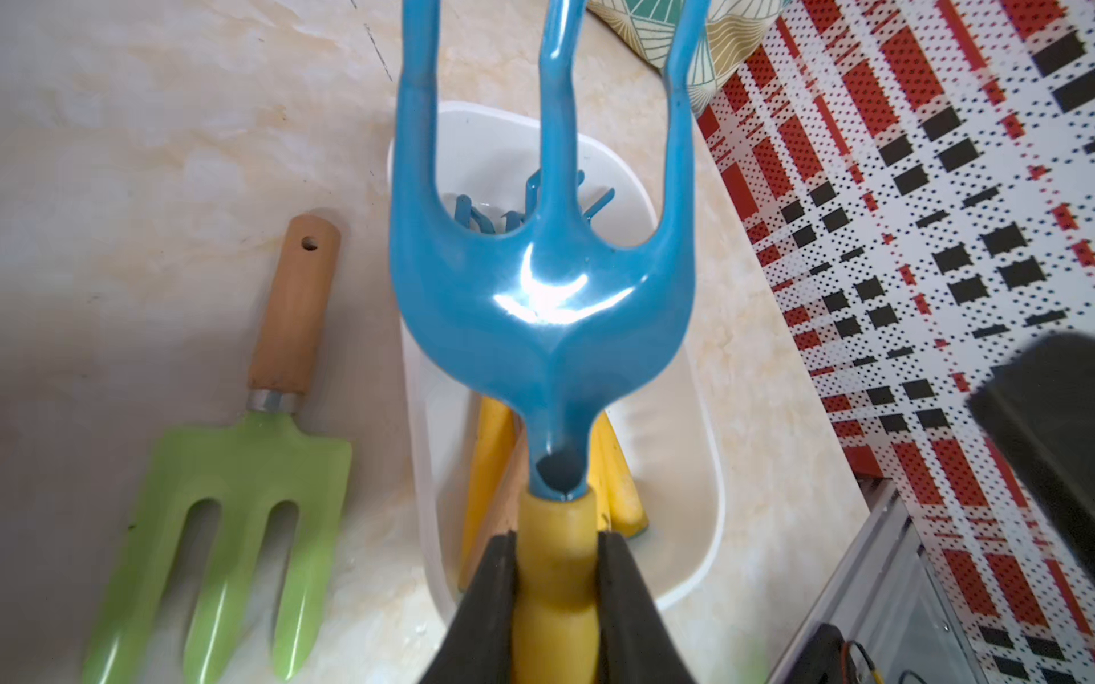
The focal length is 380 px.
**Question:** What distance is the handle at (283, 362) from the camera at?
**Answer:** 6.6 in

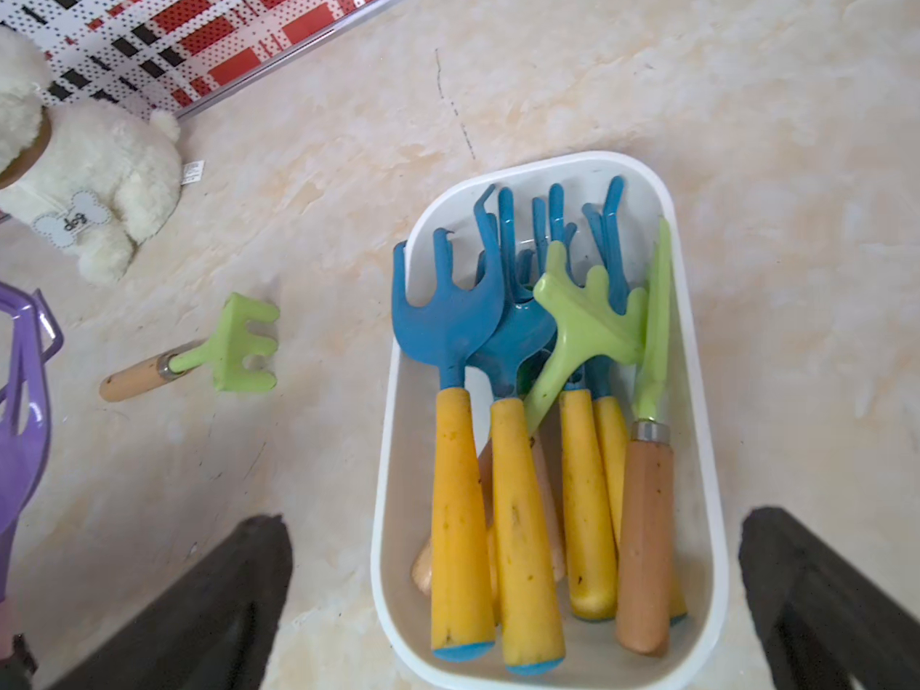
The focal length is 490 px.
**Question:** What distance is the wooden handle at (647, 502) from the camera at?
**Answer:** 8.8 in

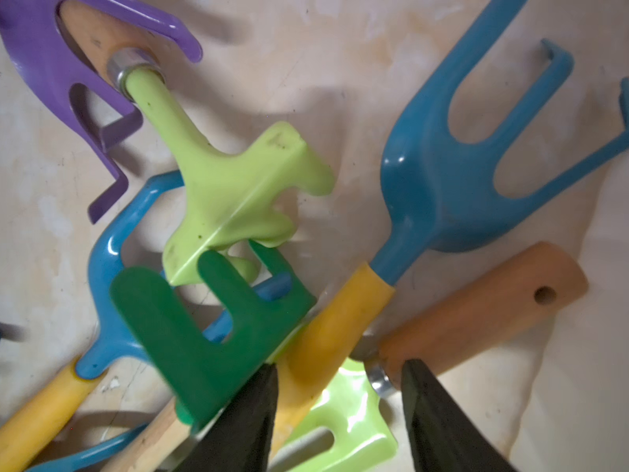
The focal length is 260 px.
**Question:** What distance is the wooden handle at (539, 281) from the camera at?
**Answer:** 3.8 in

